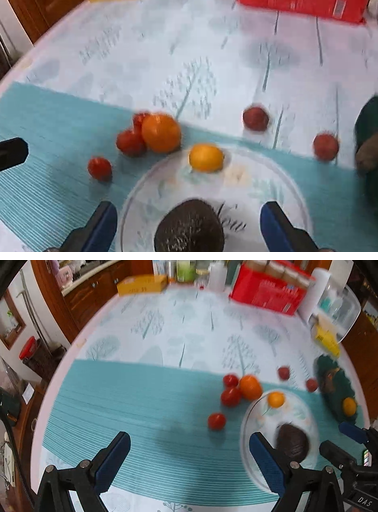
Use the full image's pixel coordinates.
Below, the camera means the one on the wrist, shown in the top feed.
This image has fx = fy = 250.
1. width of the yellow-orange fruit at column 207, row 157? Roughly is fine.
0.04 m
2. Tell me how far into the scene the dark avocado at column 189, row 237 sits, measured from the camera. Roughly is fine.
0.18 m
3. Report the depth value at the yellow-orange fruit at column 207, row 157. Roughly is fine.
0.25 m
